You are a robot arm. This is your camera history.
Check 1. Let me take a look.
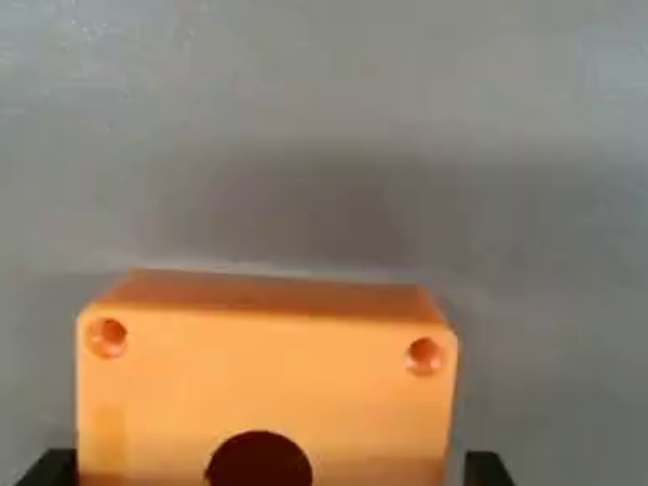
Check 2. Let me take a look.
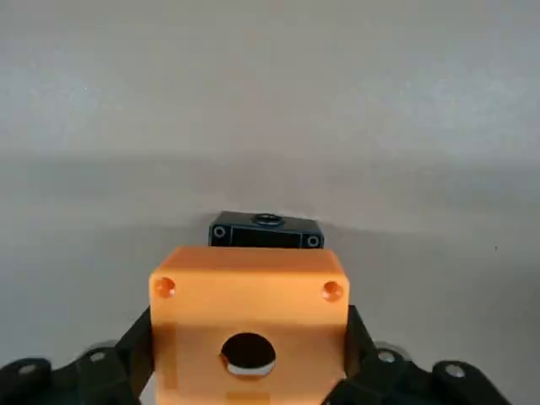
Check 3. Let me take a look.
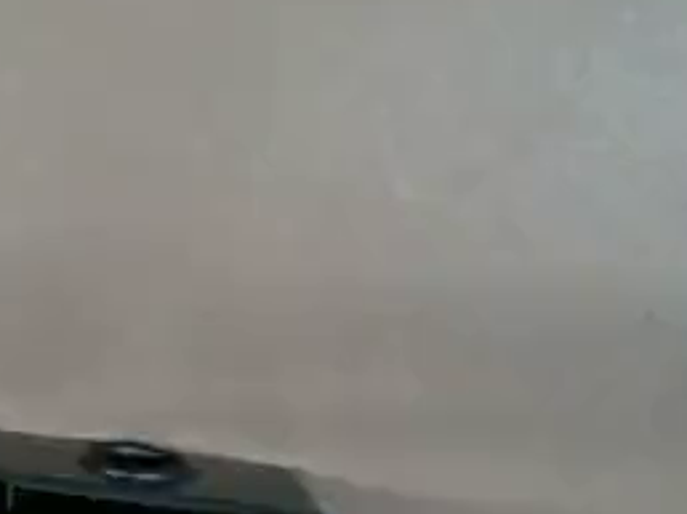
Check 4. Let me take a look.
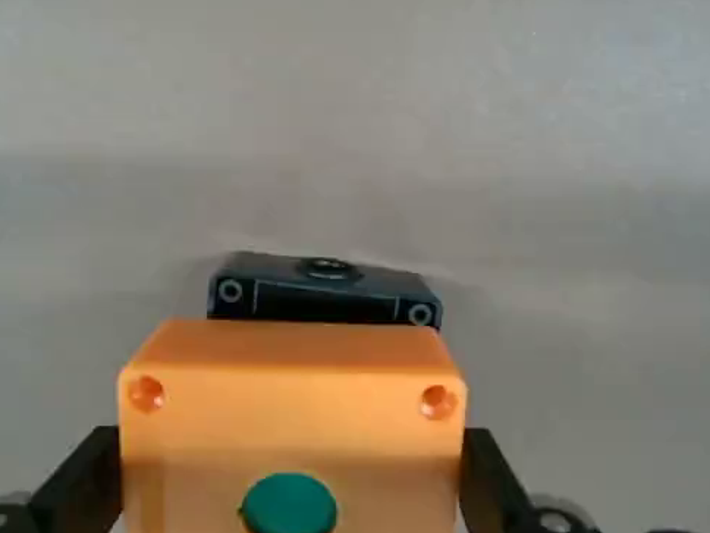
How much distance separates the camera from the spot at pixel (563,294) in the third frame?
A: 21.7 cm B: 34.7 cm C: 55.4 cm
A
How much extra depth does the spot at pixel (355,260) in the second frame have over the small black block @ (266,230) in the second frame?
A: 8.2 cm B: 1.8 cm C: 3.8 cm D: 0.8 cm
C
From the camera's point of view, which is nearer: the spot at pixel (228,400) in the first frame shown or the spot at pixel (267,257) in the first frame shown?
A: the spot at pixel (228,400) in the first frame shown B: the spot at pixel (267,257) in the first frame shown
A
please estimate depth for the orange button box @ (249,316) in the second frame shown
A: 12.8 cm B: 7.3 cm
A
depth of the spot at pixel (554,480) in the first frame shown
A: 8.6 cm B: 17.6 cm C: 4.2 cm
B
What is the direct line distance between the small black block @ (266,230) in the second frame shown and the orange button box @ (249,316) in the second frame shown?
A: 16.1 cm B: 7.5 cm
B
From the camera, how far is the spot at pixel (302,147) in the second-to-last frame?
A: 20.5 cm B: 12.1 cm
A
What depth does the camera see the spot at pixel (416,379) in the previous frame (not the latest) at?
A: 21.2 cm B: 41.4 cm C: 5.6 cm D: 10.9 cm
A
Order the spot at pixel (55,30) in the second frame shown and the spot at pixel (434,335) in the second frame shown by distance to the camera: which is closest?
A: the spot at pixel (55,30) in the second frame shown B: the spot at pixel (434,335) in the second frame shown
A
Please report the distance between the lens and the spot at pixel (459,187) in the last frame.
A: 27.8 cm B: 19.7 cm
B
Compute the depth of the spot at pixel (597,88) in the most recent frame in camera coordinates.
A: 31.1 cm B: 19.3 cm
B
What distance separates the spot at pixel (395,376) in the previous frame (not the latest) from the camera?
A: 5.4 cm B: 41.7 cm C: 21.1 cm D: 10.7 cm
C
